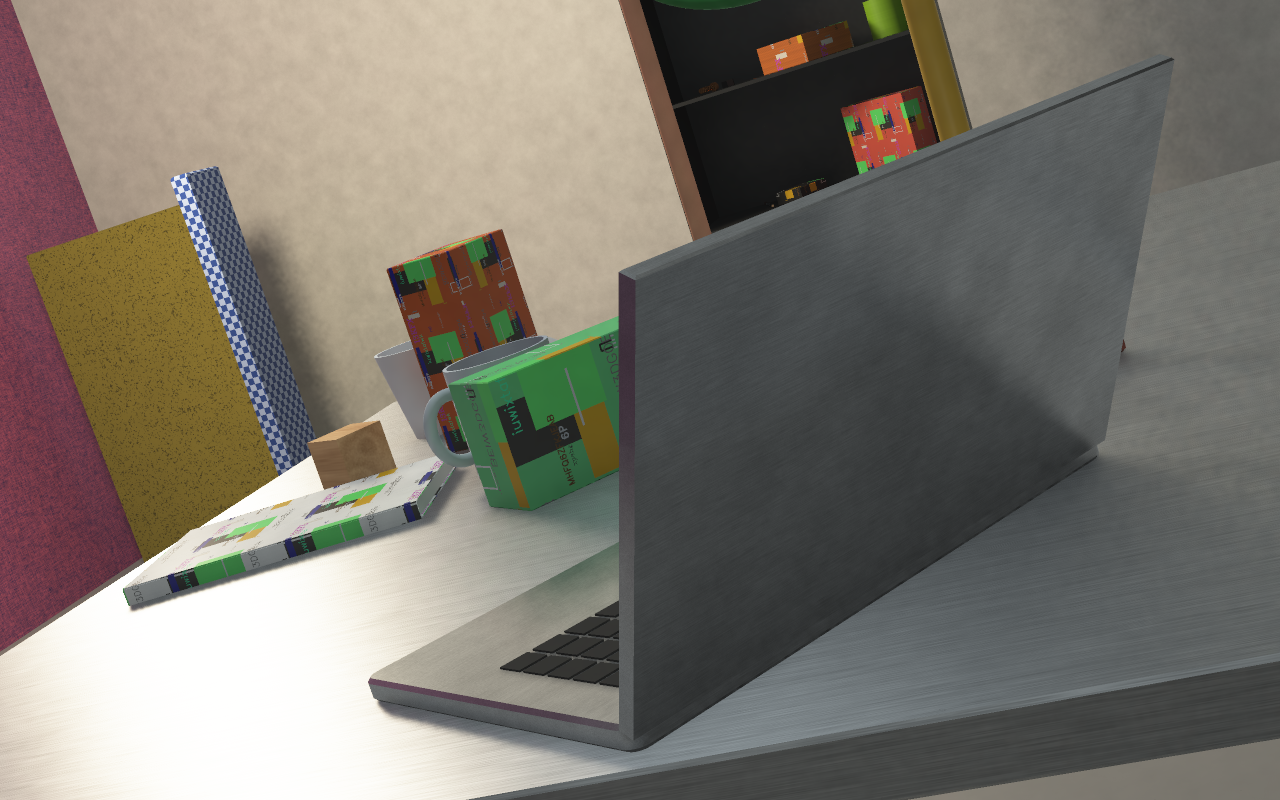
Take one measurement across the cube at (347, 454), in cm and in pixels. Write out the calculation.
Real span ≈ 6.3 cm
Opposite edges: (316, 466), (386, 441)
Span in the image = √((386 − 316)² + (466 − 441)²) = 74 px
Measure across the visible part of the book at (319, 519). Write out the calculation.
Real span ≈ 24.0 cm
Opposite edges: (138, 575), (446, 481)
Span in the image = √((446 − 138)² + (575 − 481)²) = 322 px
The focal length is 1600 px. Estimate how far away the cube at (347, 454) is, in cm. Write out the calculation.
Distance from the camera = focal length × real span / span in the image = 1600 × 6.3 / 74 = 136.2 cm
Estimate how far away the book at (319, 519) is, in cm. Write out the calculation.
Distance from the camera = focal length × real span / span in the image = 1600 × 24.0 / 322 = 119.3 cm
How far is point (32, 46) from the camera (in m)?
5.034
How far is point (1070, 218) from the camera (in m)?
0.682
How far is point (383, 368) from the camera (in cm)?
147.9
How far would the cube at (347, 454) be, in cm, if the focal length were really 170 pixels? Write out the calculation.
Distance from the camera = focal length × real span / span in the image = 170 × 6.3 / 74 = 14.5 cm
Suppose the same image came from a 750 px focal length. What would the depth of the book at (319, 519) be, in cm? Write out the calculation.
Distance from the camera = focal length × real span / span in the image = 750 × 24.0 / 322 = 55.9 cm
